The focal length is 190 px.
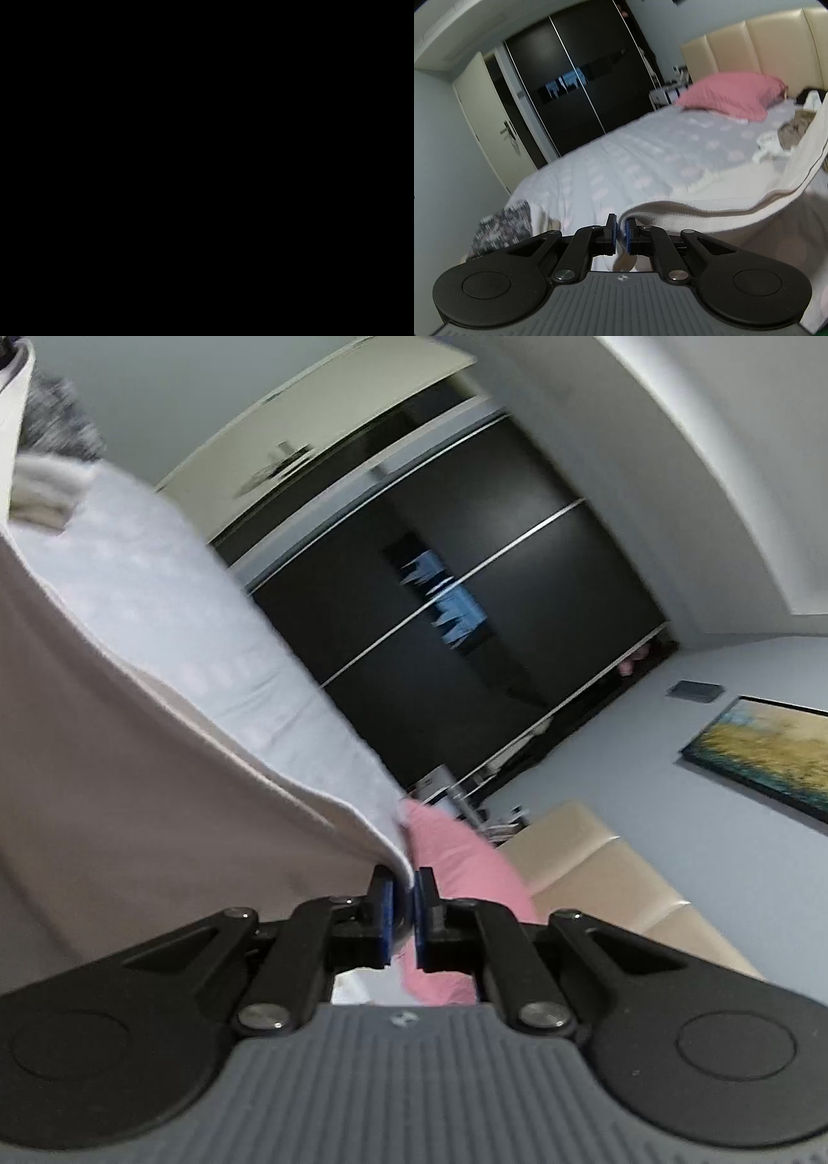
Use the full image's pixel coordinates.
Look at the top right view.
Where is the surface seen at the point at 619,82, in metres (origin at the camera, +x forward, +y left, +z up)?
(2.391, 0.047, 1.214)

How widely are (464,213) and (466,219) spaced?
6.6 cm

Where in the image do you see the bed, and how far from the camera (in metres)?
[621, 160], 1.000 metres

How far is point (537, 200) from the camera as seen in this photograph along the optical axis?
1007 millimetres

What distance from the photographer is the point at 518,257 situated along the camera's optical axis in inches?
2.50

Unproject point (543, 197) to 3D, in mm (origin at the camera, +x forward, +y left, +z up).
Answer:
(994, 434, -136)

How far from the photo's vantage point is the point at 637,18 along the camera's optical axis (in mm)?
2090

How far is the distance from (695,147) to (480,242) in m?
0.892

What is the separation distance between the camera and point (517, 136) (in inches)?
79.36

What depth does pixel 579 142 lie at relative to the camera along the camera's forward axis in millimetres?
2565

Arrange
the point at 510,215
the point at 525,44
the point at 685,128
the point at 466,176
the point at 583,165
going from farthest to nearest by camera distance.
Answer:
the point at 525,44
the point at 466,176
the point at 583,165
the point at 685,128
the point at 510,215

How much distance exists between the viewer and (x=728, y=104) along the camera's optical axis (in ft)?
3.009

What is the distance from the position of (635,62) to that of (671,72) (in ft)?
1.724

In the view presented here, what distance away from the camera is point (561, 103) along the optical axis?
2.335m

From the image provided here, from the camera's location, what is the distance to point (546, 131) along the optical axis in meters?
2.407

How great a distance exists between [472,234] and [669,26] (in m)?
3.028

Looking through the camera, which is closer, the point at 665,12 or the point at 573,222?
the point at 573,222
